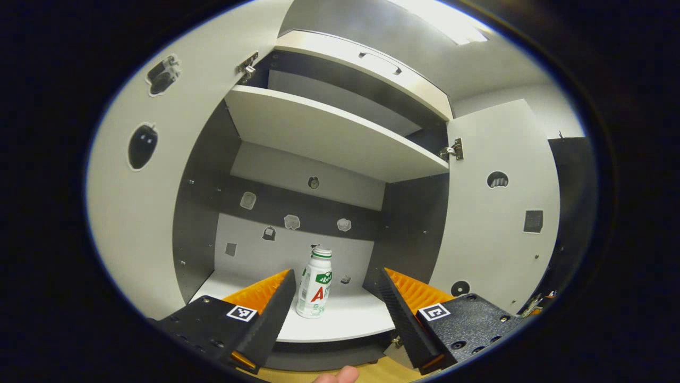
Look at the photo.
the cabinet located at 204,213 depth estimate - 0.277 m.
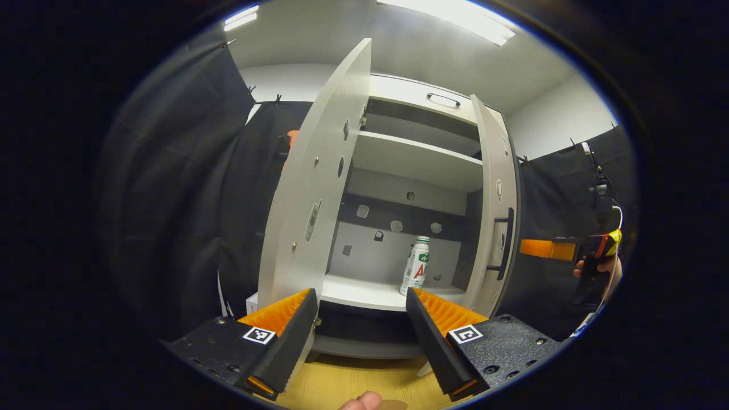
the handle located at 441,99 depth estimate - 0.467 m.
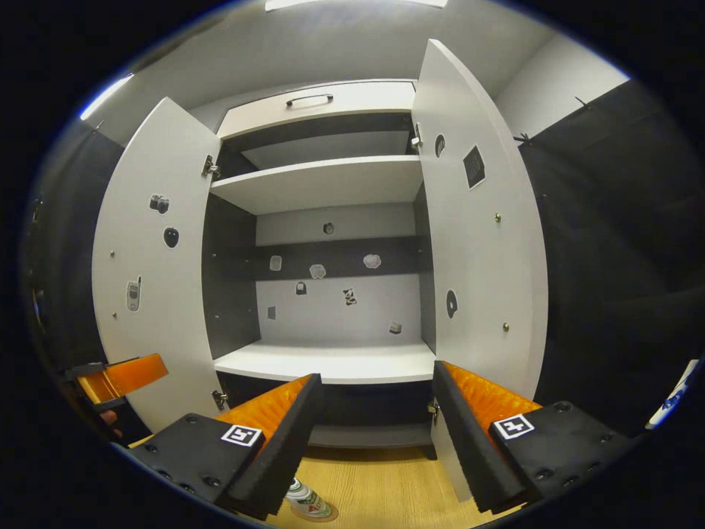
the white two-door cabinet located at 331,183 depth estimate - 0.493 m.
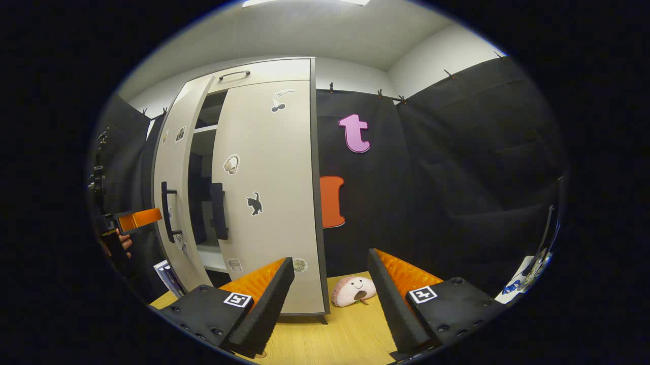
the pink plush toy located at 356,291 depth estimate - 0.656 m.
